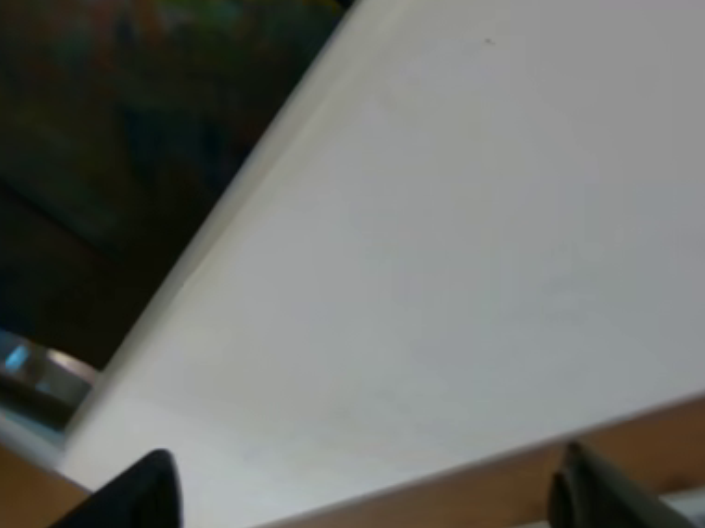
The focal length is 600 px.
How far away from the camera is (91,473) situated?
1.23 meters

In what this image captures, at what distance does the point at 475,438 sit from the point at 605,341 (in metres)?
0.21

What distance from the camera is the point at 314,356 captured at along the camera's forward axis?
0.62 metres

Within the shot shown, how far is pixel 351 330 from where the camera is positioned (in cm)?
56.3

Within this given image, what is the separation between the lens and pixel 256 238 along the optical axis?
1.715 feet

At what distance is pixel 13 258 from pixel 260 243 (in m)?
1.19

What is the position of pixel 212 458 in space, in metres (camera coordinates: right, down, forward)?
(-0.216, 0.301, 0.924)

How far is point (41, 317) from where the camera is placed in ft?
4.70

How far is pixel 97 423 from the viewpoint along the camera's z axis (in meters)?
1.01

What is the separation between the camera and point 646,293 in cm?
40.9

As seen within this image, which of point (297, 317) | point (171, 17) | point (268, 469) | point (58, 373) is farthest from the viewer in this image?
point (171, 17)

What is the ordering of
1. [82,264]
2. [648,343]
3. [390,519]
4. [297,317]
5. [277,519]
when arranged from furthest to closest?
[82,264] > [277,519] > [390,519] > [297,317] > [648,343]

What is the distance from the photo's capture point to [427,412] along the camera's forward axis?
61.1 cm

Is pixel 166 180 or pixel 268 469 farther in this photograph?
pixel 166 180

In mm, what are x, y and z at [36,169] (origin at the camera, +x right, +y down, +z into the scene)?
(-829, -248, 1582)

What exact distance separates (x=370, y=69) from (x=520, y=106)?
0.09 metres

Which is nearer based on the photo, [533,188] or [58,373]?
[533,188]

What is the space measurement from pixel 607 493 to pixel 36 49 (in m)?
2.01

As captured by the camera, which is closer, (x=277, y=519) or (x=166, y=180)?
(x=277, y=519)

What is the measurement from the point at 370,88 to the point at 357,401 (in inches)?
14.63

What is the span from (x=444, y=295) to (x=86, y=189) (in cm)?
140.7

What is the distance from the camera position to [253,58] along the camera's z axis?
2.08 meters

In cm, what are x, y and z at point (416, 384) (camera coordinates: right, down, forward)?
(6.3, 11.8, 58.5)
